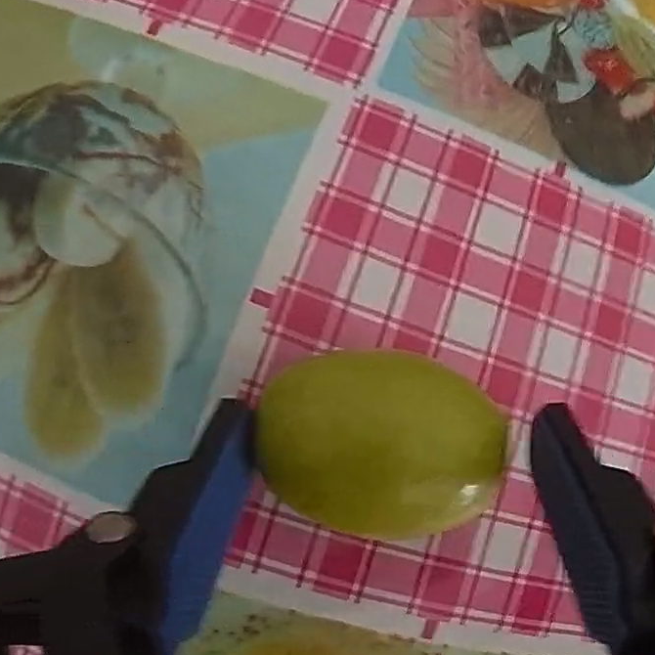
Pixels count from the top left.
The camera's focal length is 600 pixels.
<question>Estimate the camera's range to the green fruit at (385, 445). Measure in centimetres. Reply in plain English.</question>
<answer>The green fruit at (385, 445) appears at a camera distance of 10.5cm.</answer>
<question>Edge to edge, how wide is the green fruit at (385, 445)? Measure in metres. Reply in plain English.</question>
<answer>The width of the green fruit at (385, 445) is 0.050m.</answer>
